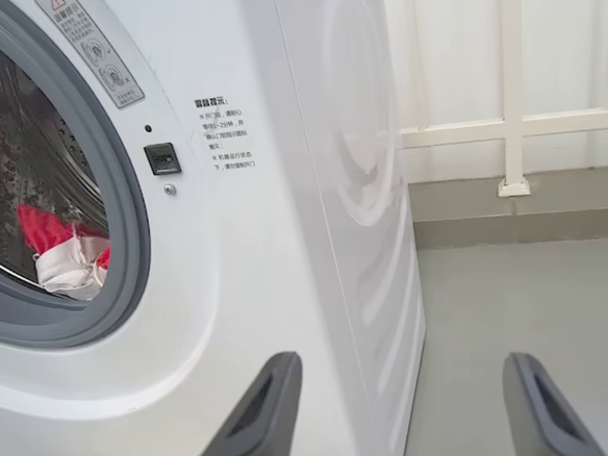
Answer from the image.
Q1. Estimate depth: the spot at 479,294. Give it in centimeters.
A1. About 100.6 cm

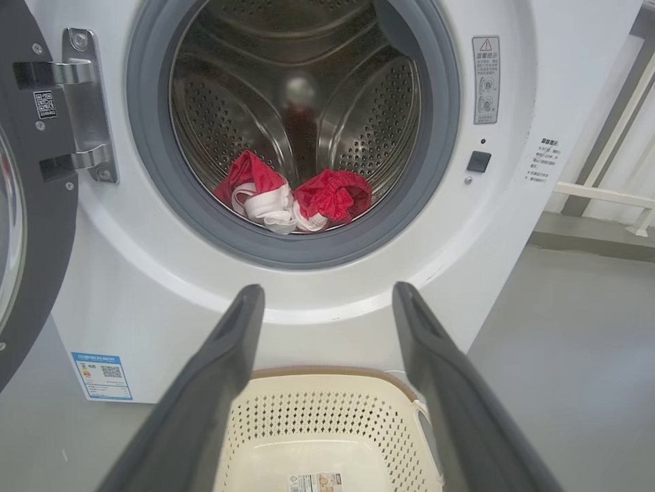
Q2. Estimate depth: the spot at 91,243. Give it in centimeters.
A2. About 36.1 cm

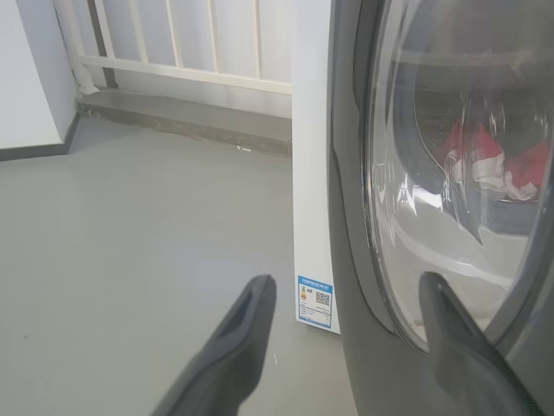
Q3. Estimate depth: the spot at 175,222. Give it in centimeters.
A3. About 96.8 cm

